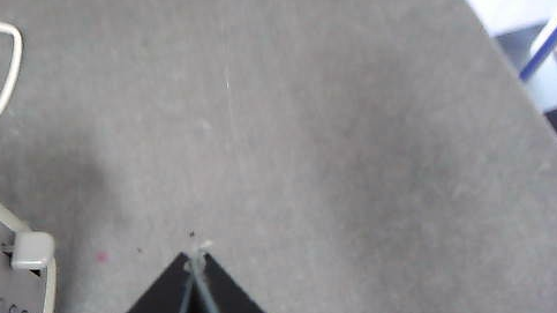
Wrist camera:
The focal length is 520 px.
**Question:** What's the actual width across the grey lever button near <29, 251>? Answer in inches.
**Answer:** 1.1

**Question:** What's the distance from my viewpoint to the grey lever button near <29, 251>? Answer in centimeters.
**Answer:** 36.7

